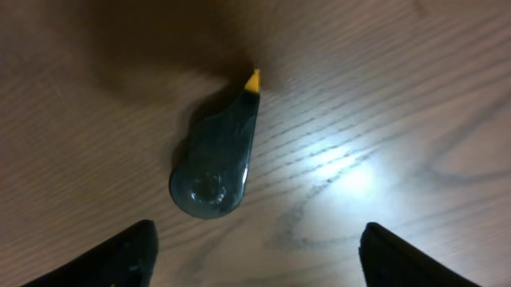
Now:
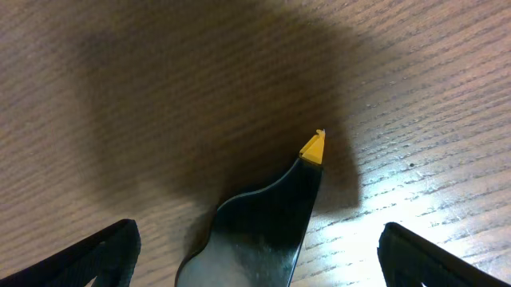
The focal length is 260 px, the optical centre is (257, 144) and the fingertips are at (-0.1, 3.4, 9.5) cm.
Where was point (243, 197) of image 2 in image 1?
[209, 120]
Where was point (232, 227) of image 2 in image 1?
[203, 140]
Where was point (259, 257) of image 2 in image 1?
[223, 161]
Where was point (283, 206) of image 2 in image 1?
[235, 123]
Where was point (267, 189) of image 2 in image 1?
[224, 112]
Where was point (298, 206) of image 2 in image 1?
[245, 121]
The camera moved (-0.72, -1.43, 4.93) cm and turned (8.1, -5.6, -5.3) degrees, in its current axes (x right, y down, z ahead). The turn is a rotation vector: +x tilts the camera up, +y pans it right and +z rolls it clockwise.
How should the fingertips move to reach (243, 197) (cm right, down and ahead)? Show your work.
Match in image 1: (209, 120)
Lens distortion: small
Corrected for the turn = (209, 120) rotated by (-8.1, 5.6, 5.3) degrees = (236, 154)
Shift in y = 154 - 197 = -43 px
Pixels from centre = 154 - 144 = 10 px
Depth = (focal length * move down - pixels from centre * move ahead) / shift = (260 * (-1.43) - 10 * 4.93) / (-43) = (-371.8 - 49.3) / (-43) = -421.1 / (-43) = 9.8 cm
Right of the camera = (x - centre x) * depth / focal length = (243 - 257) * 9.8 / 260 = -0.5 cm
Down from the camera = (y - centre y) * depth / focal length = (197 - 144) * 9.8 / 260 = 2.0 cm
Offset = (right, down, depth) - fingertips = (-0.5, 2.0, 9.8) - (-0.1, 3.4, 9.5) = (-0.4, -1.4, 0.3) cm
Between the fingers? maybe
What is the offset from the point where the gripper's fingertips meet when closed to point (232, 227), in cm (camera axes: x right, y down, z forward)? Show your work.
Match in image 1: (203, 140)
Lens distortion: small
Corrected for the turn = (203, 140) rotated by (-8.1, 5.6, 5.3) degrees = (228, 173)
Shift in y = 173 - 227 = -54 px
Pixels from centre = 173 - 144 = 29 px
Depth = (focal length * move down - pixels from centre * move ahead) / shift = (260 * (-1.43) - 29 * 4.93) / (-54) = (-371.8 - 142.97) / (-54) = -514.77 / (-54) = 9.5 cm
Right of the camera = (x - centre x) * depth / focal length = (232 - 257) * 9.5 / 260 = -0.9 cm
Down from the camera = (y - centre y) * depth / focal length = (227 - 144) * 9.5 / 260 = 3.0 cm
Offset = (right, down, depth) - fingertips = (-0.9, 3.0, 9.5) - (-0.1, 3.4, 9.5) = (-0.8, -0.4, 0.0) cm
Between the fingers? yes
